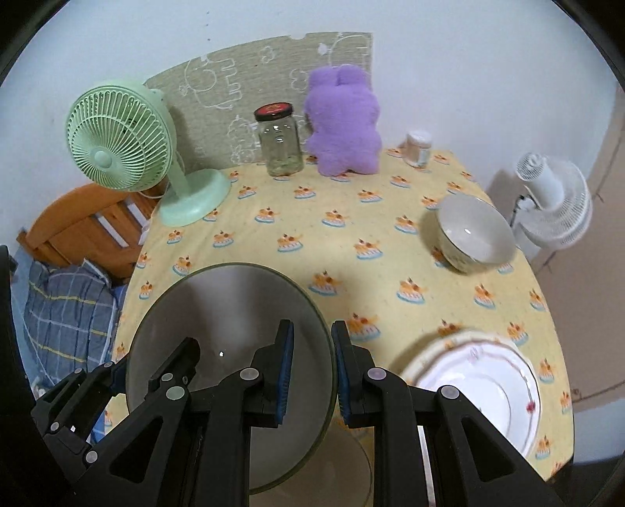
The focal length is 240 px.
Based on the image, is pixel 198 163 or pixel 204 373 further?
pixel 198 163

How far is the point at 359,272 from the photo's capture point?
1.042 feet

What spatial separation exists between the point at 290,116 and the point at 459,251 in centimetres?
35.0

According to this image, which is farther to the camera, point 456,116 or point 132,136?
point 456,116

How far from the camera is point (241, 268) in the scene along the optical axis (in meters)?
0.136

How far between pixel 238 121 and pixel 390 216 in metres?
0.366

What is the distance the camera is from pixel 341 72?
33.7 centimetres

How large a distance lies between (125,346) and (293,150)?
0.451 m

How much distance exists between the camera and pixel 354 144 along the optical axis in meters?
0.380

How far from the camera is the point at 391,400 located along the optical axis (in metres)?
0.063

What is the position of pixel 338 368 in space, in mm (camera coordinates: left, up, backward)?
(-11, -40, -88)

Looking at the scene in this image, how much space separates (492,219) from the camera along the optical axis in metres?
0.273

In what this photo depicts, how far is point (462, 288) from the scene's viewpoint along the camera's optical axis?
28.4 centimetres

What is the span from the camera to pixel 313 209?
15.50 inches

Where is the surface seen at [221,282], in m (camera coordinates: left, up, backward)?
(0.056, -0.010, -0.143)

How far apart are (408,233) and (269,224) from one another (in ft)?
0.724

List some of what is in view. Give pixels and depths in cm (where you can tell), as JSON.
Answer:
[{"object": "white plate", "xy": [476, 386], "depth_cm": 18.9}, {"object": "smaller white bowl", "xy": [474, 230], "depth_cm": 29.7}, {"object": "small container", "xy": [418, 148], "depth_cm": 40.6}, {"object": "white fan", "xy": [554, 203]}]

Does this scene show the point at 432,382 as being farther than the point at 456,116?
No
